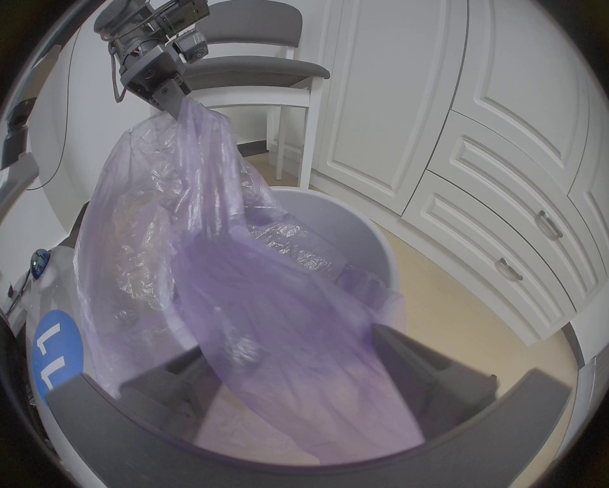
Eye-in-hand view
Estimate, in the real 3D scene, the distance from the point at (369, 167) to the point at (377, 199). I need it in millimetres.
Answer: 115 mm.
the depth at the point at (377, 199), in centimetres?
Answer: 55.0 cm.
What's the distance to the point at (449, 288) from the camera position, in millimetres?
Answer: 423 mm.
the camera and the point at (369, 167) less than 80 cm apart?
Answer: Yes.
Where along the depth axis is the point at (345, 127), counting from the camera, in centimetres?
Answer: 49.7 cm.
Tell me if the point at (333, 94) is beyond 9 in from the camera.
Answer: Yes.
